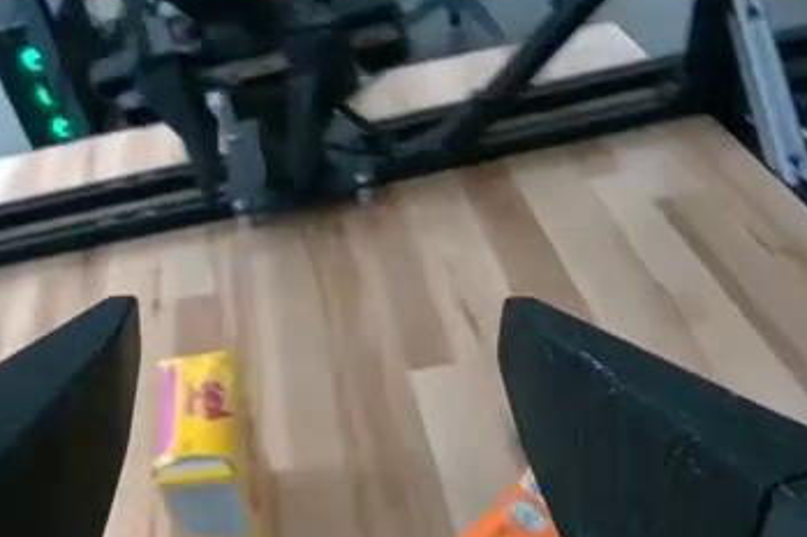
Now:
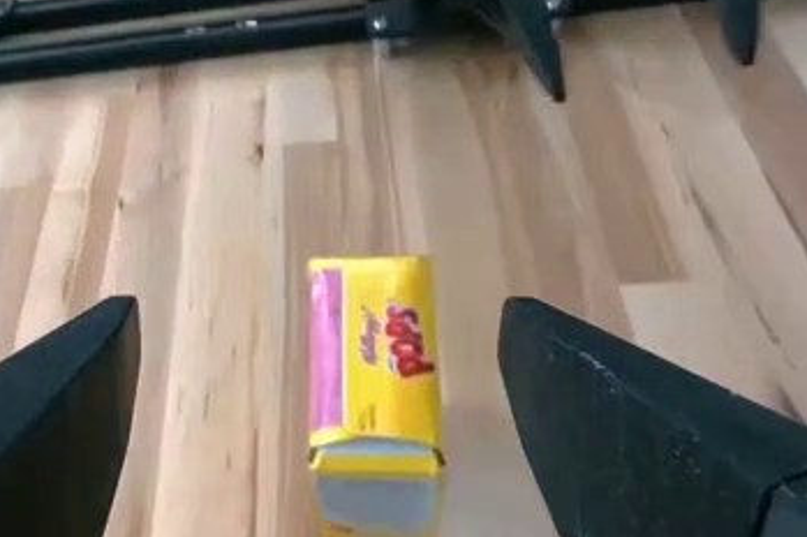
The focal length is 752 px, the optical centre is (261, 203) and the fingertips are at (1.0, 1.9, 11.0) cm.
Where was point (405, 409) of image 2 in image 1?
[211, 439]
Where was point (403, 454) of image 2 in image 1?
[211, 465]
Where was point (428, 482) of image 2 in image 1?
[229, 483]
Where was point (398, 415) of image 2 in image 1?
[207, 442]
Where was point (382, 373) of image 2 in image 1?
[198, 421]
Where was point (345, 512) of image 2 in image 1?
[190, 523]
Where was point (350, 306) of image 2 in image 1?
[181, 384]
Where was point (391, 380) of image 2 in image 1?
[203, 424]
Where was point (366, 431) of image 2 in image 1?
[187, 452]
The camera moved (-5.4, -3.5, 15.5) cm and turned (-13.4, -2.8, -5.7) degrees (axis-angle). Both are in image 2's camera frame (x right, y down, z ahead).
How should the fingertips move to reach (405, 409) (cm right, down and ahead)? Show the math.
In image 1: (211, 439)
Lens distortion: small
Corrected for the turn = (211, 439) rotated by (13.4, 2.8, 5.7) degrees = (236, 252)
Disparity in x = 236 - 405 = -169 px
Pixels from centre = 236 - 261 = -25 px
Depth = (focal length × move right - pixels from centre × move ahead) / disparity = (752 × (-5.4) - (-25) × 15.5) / (-169) = (-4060.8 - (-387.5)) / (-169) = -3673.3 / (-169) = 21.7 cm
Right of the camera = (x - centre x) × depth / focal length = (405 - 261) × 21.7 / 752 = 4.2 cm
Down from the camera = (y - centre y) × depth / focal length = (409 - 203) × 21.7 / 752 = 5.9 cm
From the fingertips = (right, down, depth) - fingertips = (4.2, 5.9, 21.7) - (1.0, 1.9, 11.0) = (3.2, 4.0, 10.7) cm
Between the fingers? no
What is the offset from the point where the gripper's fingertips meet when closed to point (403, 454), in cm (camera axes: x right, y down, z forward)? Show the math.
In image 1: (211, 465)
Lens distortion: small
Corrected for the turn = (211, 465) rotated by (13.4, 2.8, 5.7) degrees = (234, 275)
Disparity in y = 275 - 454 = -179 px
Pixels from centre = 275 - 203 = 72 px
Depth = (focal length × move down - pixels from centre × move ahead) / disparity = (752 × (-3.5) - 72 × 15.5) / (-179) = (-2632 - 1116) / (-179) = -3748 / (-179) = 20.9 cm
Right of the camera = (x - centre x) × depth / focal length = (403 - 261) × 20.9 / 752 = 3.9 cm
Down from the camera = (y - centre y) × depth / focal length = (454 - 203) × 20.9 / 752 = 7.0 cm
From the fingertips = (right, down, depth) - fingertips = (3.9, 7.0, 20.9) - (1.0, 1.9, 11.0) = (2.9, 5.1, 9.9) cm
Between the fingers? no
